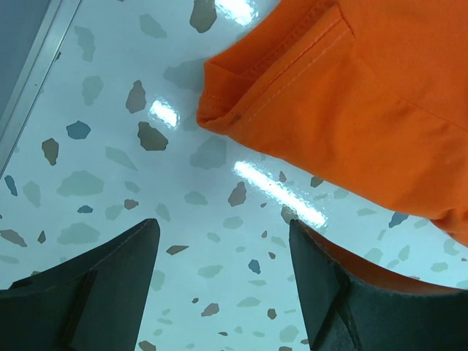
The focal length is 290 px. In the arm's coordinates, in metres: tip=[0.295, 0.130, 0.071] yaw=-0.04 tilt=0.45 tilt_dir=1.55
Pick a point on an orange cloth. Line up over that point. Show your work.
Orange cloth: at (348, 89)
Spot straight below the gripper: (226, 180)
Offset right in the picture: about 0.073 m
Offset up in the picture: about 0.064 m
Picture right, in the arm's axes = (cos(yaw), sin(yaw)) = (cos(-0.04), sin(-0.04)) = (0.999, -0.040)
Picture up, in the arm's axes = (-sin(yaw), cos(yaw)) = (0.040, 0.999)
Move = offset right * picture right + offset up * picture up = 0.073 * (0.999, -0.040) + 0.064 * (0.040, 0.999) = (0.075, 0.061) m
New position = tip + move = (0.295, 0.130) + (0.075, 0.061) = (0.370, 0.191) m
Distance to move = sqrt(0.075^2 + 0.061^2) = 0.097 m
Lined up to begin with (within 0.02 m)? 0.097 >= 0.02, so no
